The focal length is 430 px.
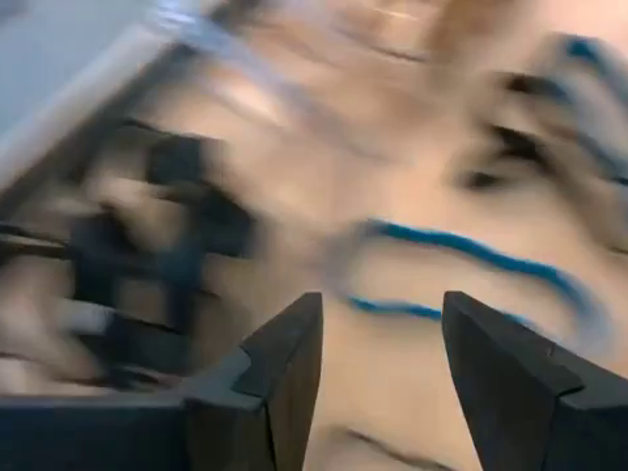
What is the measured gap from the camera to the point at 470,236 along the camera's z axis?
0.25m

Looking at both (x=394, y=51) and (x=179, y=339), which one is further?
(x=394, y=51)

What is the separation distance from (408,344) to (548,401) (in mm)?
175

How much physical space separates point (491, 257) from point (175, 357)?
0.593ft

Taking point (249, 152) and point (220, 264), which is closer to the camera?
point (220, 264)

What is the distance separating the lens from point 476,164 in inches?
10.16

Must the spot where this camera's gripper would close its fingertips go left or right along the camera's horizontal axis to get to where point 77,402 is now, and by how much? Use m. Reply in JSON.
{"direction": "left", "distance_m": 0.039}

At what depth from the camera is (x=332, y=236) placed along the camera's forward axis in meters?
0.25

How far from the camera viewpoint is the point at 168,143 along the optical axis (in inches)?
10.25

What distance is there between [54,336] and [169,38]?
189 mm

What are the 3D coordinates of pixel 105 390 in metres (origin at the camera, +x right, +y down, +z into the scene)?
(-0.102, 0.077, 0.216)

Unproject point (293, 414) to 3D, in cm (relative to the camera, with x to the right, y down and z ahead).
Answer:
(-0.3, 3.1, 7.3)

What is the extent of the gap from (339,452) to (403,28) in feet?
0.83

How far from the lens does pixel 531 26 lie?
11.53 inches

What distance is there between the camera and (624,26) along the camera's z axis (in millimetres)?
291

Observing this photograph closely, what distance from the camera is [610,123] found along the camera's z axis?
0.873 feet

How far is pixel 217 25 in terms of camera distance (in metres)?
0.28

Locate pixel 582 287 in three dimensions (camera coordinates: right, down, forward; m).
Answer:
(0.157, 0.030, 0.234)

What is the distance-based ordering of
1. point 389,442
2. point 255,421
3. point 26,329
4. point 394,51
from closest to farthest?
1. point 255,421
2. point 389,442
3. point 26,329
4. point 394,51

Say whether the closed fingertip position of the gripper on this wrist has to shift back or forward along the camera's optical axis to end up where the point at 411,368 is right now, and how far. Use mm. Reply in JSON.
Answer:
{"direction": "forward", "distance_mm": 116}

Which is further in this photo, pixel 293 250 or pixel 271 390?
pixel 293 250

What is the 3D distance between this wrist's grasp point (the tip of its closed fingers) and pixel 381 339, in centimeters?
12.8

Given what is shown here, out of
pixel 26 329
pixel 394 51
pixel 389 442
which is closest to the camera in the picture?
pixel 389 442

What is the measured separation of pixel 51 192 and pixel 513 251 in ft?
0.89

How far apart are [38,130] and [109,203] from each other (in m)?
0.06

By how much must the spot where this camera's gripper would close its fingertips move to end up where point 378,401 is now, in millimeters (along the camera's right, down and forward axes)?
(15, 67, 112)

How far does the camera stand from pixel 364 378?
0.735 feet
